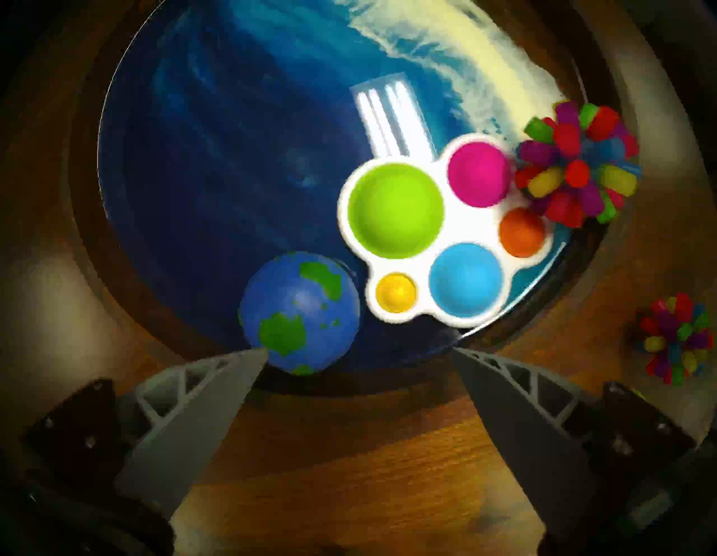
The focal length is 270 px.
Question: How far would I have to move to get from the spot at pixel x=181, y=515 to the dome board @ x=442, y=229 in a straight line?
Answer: 35.3 cm

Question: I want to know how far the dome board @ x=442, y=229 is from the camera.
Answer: 17.2 cm

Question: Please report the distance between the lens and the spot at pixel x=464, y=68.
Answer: 17.1 cm

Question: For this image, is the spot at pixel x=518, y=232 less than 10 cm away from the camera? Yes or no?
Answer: no

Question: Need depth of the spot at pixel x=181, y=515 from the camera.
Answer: 21.1 cm

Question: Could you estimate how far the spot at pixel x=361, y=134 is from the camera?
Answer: 17.6 cm

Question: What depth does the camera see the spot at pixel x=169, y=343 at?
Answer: 15.8 cm

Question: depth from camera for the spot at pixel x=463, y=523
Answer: 20.4 cm

